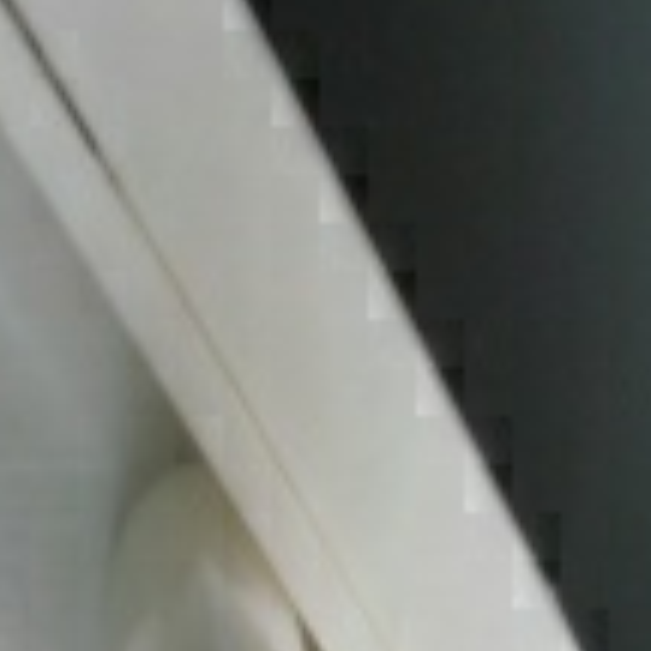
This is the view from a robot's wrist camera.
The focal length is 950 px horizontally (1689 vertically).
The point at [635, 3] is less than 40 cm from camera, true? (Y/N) Y.
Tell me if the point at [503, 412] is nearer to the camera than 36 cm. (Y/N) Y.
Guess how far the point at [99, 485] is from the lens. Approx. 16.0 cm.
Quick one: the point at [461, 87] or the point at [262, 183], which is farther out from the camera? The point at [461, 87].
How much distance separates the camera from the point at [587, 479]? Approx. 17.8 cm.
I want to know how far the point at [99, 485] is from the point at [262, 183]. Approx. 5.1 cm.
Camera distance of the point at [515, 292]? Approx. 16.8 cm.
